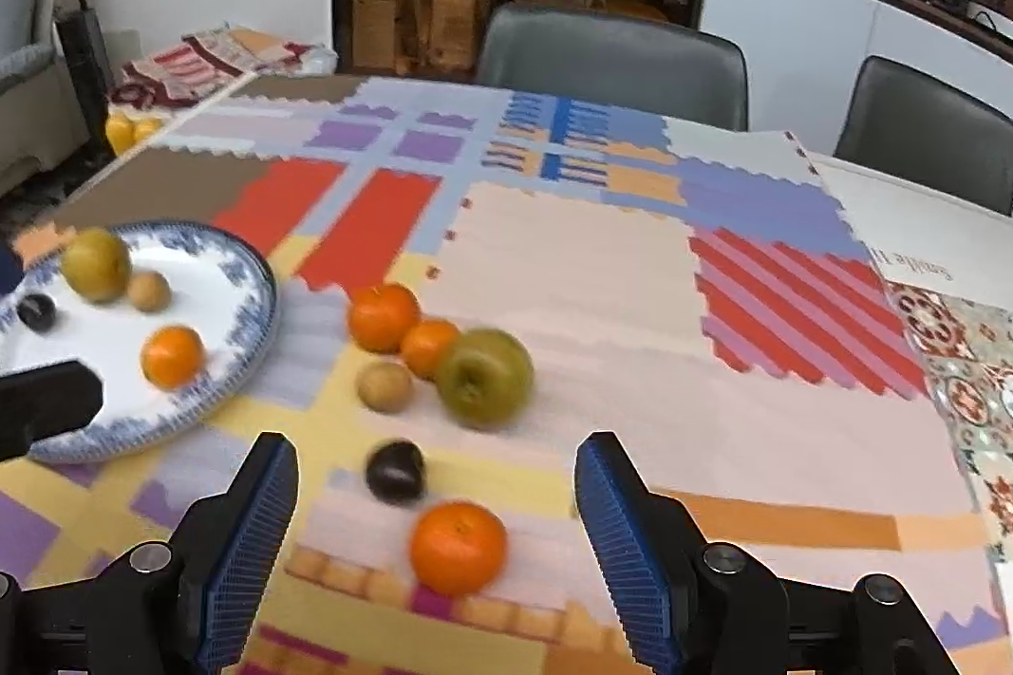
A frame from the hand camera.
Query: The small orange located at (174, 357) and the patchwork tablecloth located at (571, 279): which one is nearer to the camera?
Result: the small orange
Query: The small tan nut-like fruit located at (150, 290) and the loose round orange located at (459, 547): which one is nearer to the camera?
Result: the loose round orange
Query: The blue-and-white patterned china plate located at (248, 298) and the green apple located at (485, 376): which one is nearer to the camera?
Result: the green apple
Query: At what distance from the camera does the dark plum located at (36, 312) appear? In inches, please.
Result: 12.4 in
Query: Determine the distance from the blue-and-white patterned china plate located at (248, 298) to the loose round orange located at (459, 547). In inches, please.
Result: 8.3 in
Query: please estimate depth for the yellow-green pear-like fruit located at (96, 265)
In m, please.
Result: 0.329 m
